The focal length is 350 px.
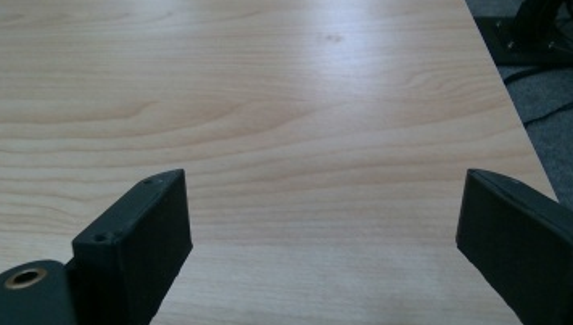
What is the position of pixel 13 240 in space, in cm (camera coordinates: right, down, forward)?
(-11.8, 3.4, 15.3)

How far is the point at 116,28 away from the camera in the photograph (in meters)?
0.254

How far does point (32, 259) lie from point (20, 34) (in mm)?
193

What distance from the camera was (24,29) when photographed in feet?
0.853

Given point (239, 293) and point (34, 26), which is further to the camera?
point (34, 26)

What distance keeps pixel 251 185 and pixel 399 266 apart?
0.073 meters

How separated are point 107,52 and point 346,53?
6.22 inches

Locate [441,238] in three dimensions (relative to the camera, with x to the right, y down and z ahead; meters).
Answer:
(0.063, 0.031, 0.140)

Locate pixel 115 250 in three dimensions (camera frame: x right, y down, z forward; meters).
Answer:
(-0.030, 0.015, 0.062)

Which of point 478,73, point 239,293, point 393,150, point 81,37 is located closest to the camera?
point 239,293

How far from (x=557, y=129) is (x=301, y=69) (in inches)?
47.43

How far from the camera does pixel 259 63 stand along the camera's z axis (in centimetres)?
21.8

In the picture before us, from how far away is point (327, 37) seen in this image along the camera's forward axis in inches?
9.05

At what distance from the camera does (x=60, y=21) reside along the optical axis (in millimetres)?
264

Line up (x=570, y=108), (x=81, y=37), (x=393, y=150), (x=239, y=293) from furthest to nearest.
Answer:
1. (x=570, y=108)
2. (x=81, y=37)
3. (x=393, y=150)
4. (x=239, y=293)

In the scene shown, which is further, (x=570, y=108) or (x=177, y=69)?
(x=570, y=108)

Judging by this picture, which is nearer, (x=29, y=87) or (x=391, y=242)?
(x=391, y=242)

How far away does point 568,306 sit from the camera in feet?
0.195

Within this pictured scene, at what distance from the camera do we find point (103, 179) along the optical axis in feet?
0.558

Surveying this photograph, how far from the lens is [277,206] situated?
155 mm

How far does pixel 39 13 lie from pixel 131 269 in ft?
0.968

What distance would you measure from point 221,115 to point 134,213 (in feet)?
0.415

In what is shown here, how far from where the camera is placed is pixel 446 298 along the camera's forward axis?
12.6 centimetres
